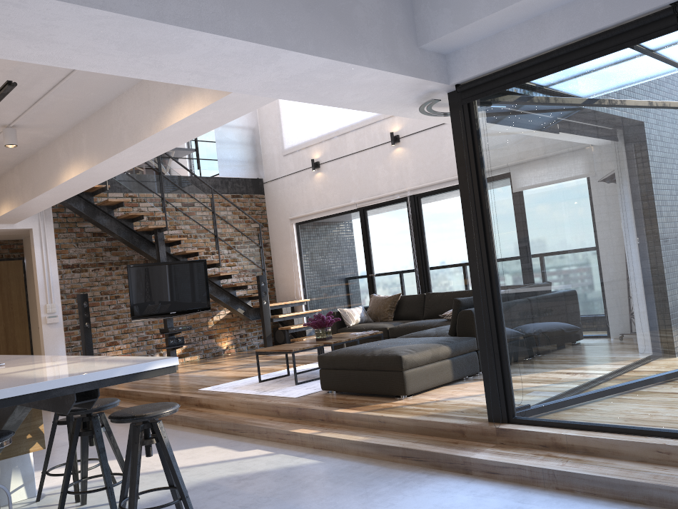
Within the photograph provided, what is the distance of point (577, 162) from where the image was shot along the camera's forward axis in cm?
341

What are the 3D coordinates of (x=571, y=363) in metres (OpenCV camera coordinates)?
(1.29, 0.61, 3.49)

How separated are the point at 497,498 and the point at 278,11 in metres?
2.57

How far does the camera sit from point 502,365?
3.80 meters

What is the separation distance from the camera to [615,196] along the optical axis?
3.27m

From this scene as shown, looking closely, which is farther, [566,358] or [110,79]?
[110,79]

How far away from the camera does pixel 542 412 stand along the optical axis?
11.9 feet

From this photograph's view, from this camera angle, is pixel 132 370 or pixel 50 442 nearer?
pixel 132 370

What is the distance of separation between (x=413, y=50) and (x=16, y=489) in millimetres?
3679

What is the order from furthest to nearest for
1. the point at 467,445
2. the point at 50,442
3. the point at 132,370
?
the point at 50,442 > the point at 467,445 > the point at 132,370

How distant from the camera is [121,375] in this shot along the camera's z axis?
2.69 m

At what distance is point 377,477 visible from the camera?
368cm

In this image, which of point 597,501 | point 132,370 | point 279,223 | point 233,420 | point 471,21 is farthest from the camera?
point 279,223

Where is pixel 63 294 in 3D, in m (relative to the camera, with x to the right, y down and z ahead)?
(-3.78, 0.55, 8.73)

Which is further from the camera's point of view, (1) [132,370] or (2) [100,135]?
(2) [100,135]

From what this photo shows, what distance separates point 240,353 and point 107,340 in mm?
2154

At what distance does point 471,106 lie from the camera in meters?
3.86

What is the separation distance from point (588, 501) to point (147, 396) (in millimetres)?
5203

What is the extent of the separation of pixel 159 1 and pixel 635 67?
2.29m

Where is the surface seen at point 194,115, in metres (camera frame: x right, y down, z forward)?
(-1.00, -0.96, 4.39)

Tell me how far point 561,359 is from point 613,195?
950 millimetres

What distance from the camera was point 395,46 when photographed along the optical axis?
3.48 m

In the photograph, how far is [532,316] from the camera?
3.65 m
